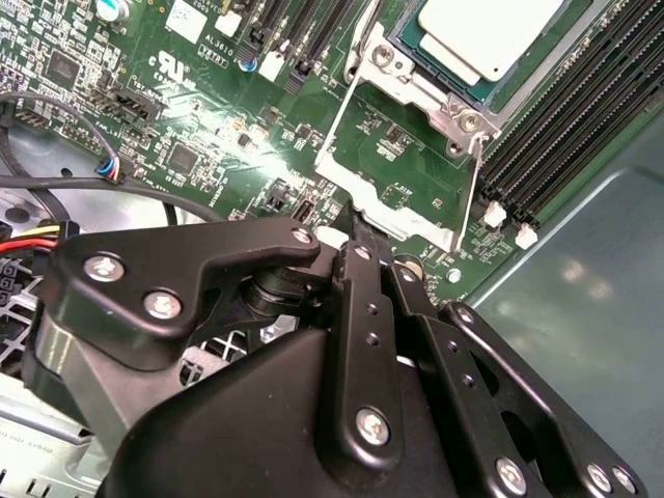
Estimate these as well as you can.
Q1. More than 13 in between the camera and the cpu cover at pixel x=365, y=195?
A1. No

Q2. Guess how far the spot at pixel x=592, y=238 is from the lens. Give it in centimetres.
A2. Approx. 17.8 cm

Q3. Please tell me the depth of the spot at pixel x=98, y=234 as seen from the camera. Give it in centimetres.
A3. Approx. 7.9 cm

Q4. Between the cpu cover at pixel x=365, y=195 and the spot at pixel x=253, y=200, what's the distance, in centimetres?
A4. Approx. 5.5 cm

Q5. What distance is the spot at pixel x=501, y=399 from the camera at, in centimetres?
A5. Approx. 10.5 cm

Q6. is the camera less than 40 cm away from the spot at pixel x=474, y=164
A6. Yes

